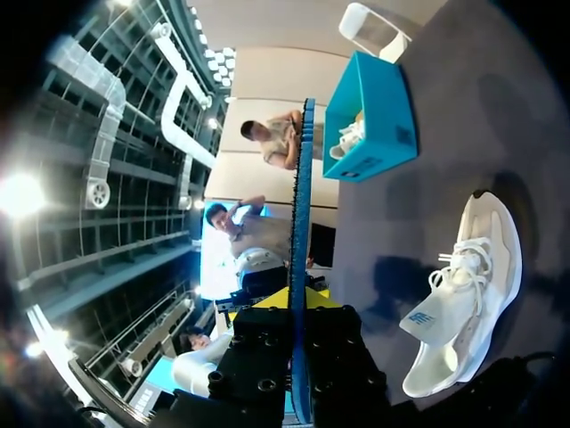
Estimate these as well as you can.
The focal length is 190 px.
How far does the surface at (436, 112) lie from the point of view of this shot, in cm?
26 cm
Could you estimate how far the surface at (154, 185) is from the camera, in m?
4.19 m
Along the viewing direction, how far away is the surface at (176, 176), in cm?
492 cm
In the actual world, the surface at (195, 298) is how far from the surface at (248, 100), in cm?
642 cm
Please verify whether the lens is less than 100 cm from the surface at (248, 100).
no
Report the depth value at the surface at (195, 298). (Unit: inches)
221 in
